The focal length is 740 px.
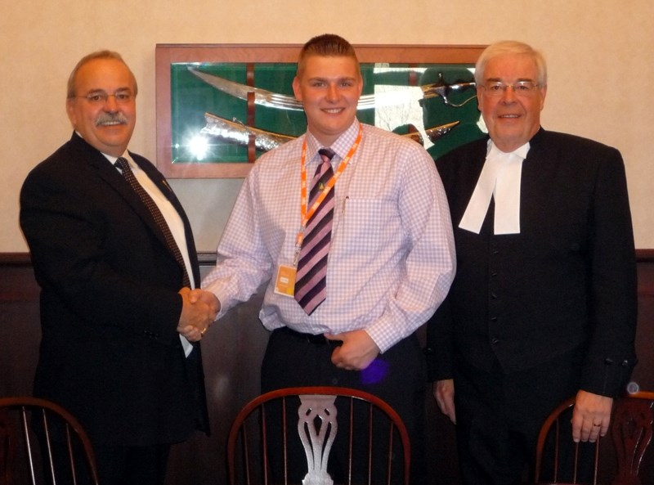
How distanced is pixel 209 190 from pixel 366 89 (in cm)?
80

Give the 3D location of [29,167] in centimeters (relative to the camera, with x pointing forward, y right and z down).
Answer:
(318, -127, -32)

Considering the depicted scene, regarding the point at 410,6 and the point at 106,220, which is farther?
the point at 410,6

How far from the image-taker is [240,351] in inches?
128

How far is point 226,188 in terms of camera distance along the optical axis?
324cm

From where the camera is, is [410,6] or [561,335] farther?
[410,6]

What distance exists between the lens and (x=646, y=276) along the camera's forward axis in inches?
127

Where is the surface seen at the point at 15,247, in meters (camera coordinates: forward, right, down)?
(3.20, -1.34, 0.02)

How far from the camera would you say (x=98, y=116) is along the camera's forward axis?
7.84ft

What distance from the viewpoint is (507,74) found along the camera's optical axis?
237 centimetres

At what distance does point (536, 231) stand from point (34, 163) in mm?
2112

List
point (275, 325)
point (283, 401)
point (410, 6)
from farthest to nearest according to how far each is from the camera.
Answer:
1. point (410, 6)
2. point (275, 325)
3. point (283, 401)

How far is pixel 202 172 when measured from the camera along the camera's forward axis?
3.14 metres

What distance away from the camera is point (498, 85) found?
2.39 meters

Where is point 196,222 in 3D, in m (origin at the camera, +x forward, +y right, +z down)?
(3.24, -0.57, -0.09)

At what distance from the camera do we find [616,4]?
3215 millimetres

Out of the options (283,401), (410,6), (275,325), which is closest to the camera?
(283,401)

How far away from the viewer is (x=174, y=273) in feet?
7.95

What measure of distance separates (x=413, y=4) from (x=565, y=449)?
190 centimetres

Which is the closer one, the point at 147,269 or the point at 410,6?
the point at 147,269

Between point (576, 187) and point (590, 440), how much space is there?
76cm

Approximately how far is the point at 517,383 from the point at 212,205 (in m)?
1.56

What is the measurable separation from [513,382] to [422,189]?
66cm
